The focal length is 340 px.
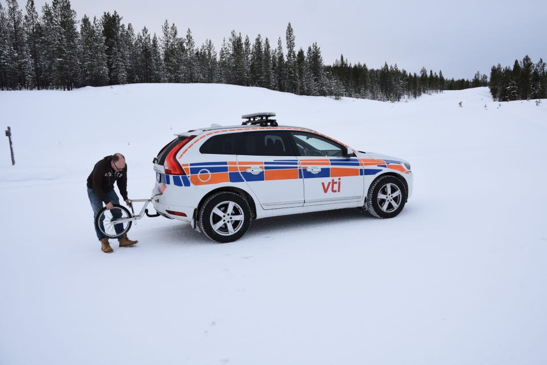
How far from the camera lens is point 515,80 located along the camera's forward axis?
72.7 m

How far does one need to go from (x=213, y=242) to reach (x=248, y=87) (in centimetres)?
4261

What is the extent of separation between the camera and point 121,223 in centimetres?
502

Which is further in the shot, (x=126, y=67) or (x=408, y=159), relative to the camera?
(x=126, y=67)

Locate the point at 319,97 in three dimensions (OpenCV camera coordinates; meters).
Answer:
(6.86, -12.58, 50.25)

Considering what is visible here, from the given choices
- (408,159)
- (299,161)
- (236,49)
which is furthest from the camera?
(236,49)

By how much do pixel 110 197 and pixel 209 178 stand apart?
61.4 inches

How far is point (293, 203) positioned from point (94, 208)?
293cm

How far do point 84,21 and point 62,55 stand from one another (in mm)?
19988

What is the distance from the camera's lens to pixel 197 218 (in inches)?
194

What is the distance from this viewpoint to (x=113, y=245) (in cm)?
515

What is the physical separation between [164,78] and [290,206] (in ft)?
207

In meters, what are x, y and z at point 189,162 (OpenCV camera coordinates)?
(-1.17, -0.27, 4.72)

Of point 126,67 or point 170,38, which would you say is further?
point 170,38

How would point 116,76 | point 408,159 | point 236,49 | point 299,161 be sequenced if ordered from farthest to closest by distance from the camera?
1. point 236,49
2. point 116,76
3. point 408,159
4. point 299,161

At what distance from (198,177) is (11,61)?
2519 inches

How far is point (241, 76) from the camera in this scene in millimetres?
64500

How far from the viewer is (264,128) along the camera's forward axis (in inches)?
208

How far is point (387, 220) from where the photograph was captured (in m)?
5.76

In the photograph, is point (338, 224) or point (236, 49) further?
point (236, 49)

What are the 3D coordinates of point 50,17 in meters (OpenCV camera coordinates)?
(-34.70, -25.66, 52.91)

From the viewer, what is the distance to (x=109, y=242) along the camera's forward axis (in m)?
5.11

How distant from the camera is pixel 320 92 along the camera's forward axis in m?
62.4
